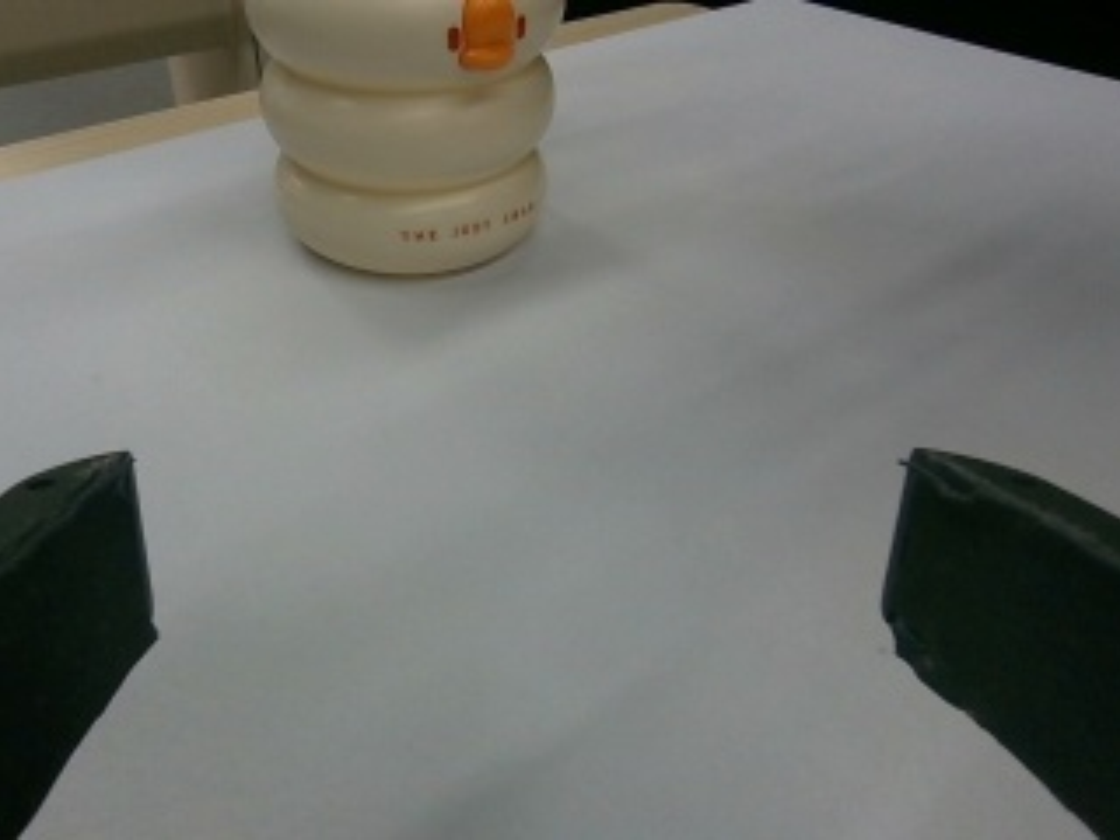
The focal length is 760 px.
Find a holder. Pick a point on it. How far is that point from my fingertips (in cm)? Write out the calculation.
Where the fingertips would meet: pixel (519, 470), depth ~ 11.4 cm
Holder: pixel (414, 159), depth ~ 24.3 cm
Ahead = object depth - fingertip depth = 24.3 - 11.4 = 12.9 cm
Right of the fingertips ~ -2.2 cm
Down from the fingertips ~ -9.1 cm
Distance = sqrt(ahead**2 + right**2 + down**2) = sqrt(12.9**2 + (-2.2)**2 + (-9.1)**2) = 15.9 cm
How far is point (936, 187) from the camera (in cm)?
33.8
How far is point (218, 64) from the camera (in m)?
1.695
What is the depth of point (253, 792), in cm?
14.5
